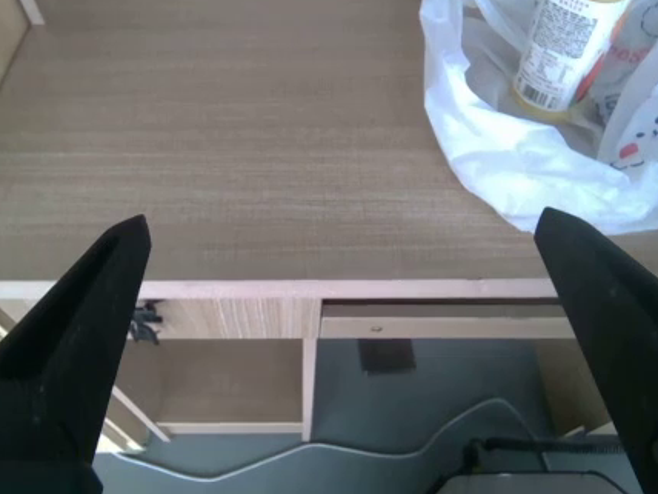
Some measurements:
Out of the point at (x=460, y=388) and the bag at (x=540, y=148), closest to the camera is the bag at (x=540, y=148).
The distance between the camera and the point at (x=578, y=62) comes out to 0.42 meters.
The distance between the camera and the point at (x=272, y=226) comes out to 0.39 meters.
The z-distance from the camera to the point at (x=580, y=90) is 0.45 meters.
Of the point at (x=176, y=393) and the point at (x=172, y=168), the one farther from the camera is the point at (x=176, y=393).
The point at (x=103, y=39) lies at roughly 0.51 meters from the camera.
